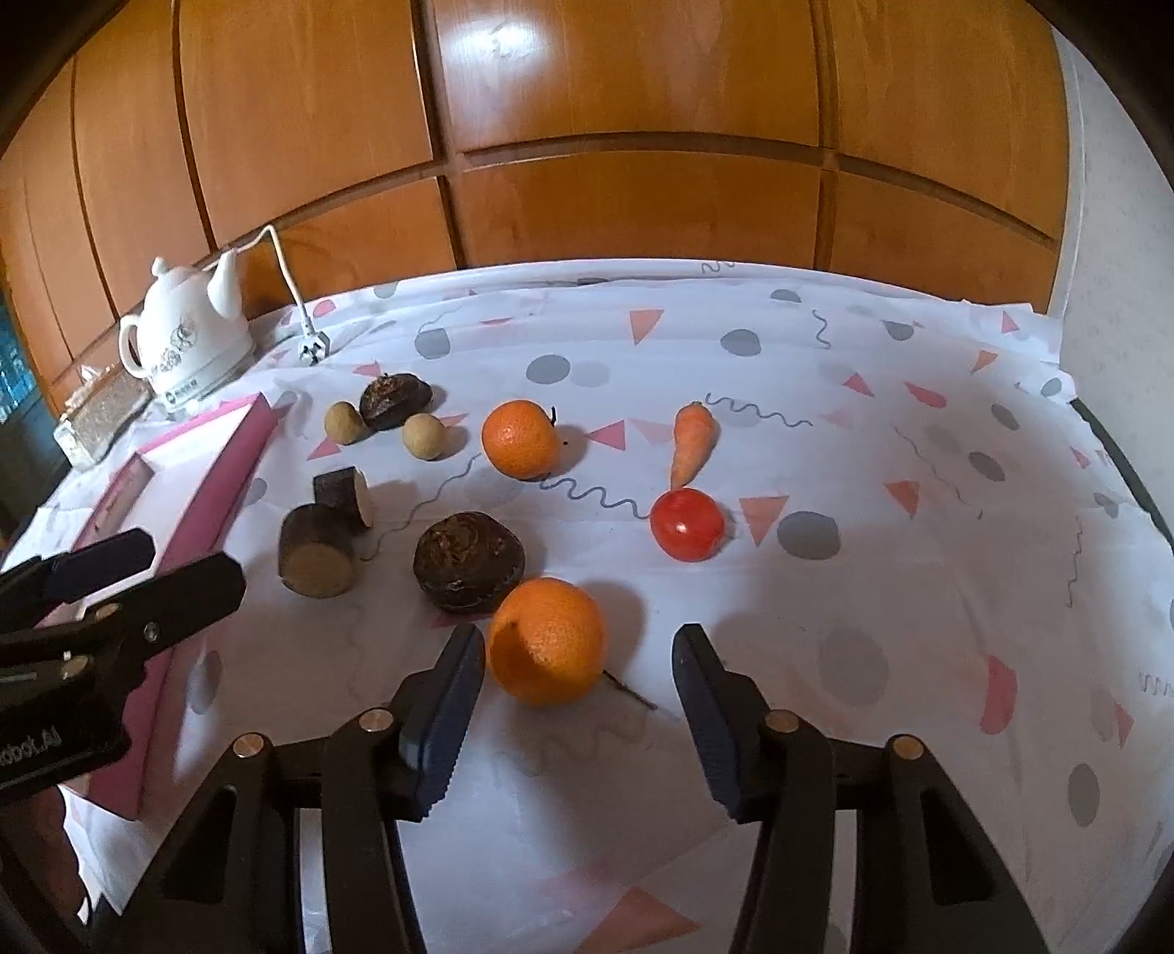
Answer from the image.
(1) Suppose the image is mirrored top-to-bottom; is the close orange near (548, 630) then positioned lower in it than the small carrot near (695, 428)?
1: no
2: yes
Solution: 1
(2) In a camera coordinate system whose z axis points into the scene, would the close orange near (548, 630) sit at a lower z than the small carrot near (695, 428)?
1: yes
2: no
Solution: 1
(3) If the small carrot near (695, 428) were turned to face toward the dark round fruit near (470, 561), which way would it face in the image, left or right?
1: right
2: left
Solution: 2
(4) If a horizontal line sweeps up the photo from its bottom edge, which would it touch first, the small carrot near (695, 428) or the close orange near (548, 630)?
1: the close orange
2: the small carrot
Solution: 1
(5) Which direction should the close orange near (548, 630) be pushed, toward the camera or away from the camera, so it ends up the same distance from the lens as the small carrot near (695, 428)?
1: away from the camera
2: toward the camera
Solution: 1
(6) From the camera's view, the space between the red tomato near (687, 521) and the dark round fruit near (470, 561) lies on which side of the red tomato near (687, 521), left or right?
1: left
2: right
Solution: 1
